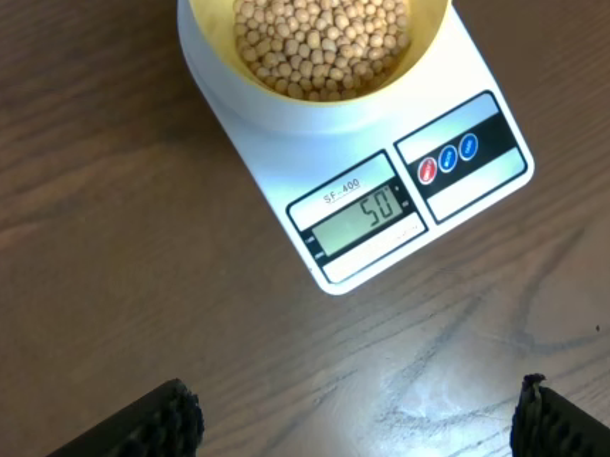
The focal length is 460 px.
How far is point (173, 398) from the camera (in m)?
0.09
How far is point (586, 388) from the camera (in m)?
0.30
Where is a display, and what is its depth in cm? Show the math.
Pixel: (375, 209)
Edge pixels: (320, 242), (395, 199)
Apparent size = √((395 - 320)² + (242 - 199)²) = 86 px
True size ≈ 5.1 cm
Distance = focal length × true size / apparent size = 460 × 5.1 / 86 = 27.3 cm
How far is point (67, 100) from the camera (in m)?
0.27
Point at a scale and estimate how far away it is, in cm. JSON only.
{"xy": [378, 171], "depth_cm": 26.8}
